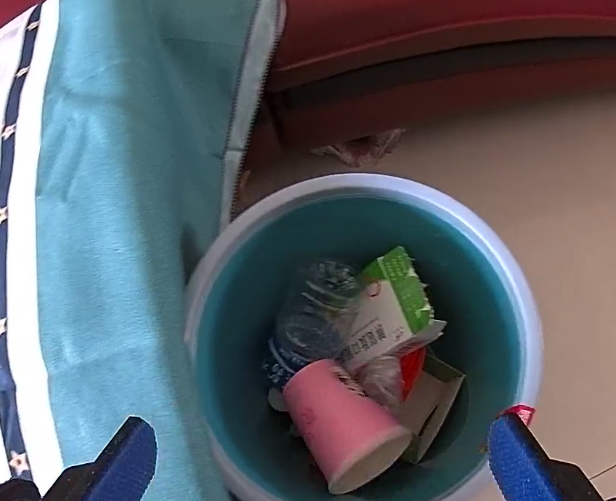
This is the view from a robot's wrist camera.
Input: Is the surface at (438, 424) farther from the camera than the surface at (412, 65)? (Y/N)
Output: N
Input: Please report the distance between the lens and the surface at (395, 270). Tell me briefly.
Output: The distance between the lens and the surface at (395, 270) is 35.2 centimetres.
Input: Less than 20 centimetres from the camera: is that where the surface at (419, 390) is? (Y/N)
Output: N
